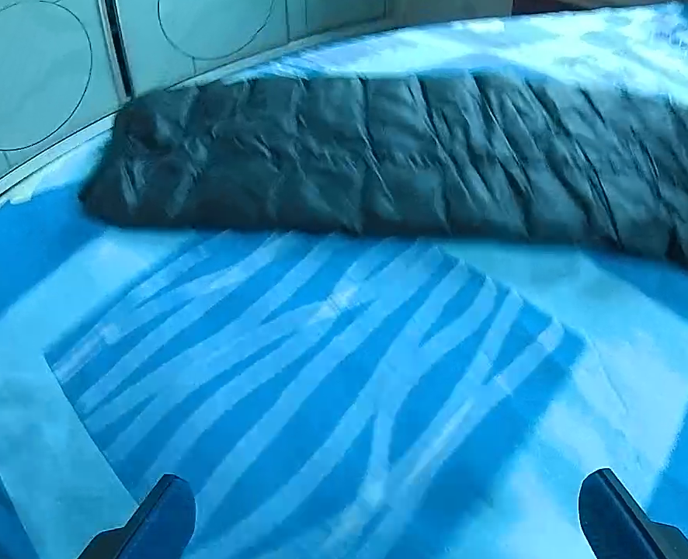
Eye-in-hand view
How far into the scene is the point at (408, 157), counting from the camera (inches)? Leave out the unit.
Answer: 9.1
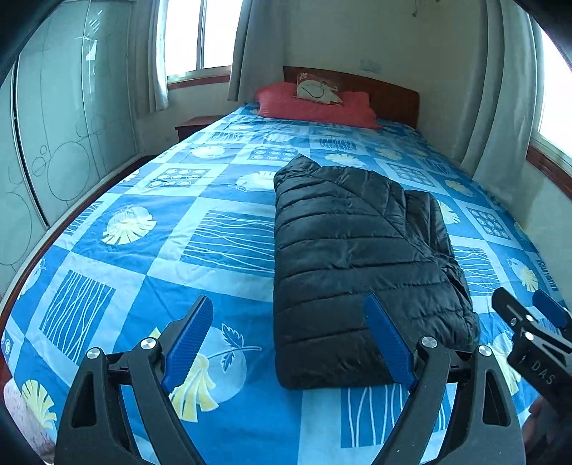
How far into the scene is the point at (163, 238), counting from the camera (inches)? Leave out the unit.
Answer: 14.0
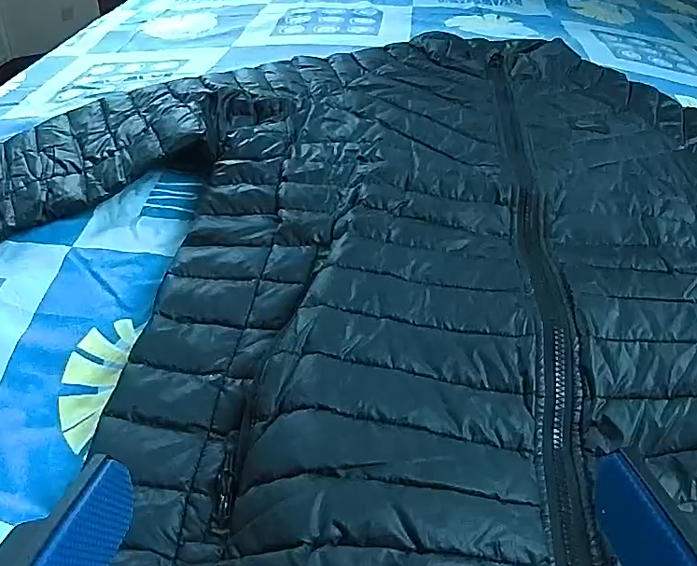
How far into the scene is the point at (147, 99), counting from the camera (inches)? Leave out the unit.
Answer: 22.5
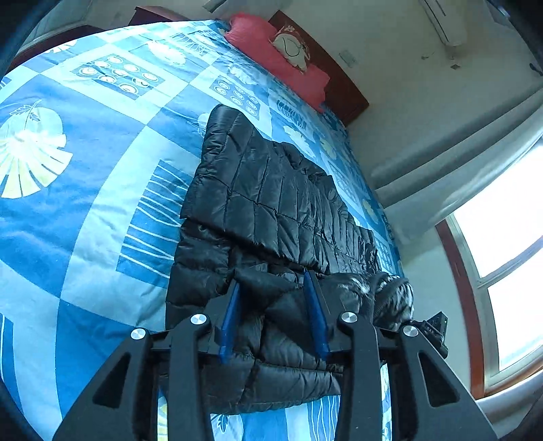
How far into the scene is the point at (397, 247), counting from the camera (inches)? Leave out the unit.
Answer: 35.6
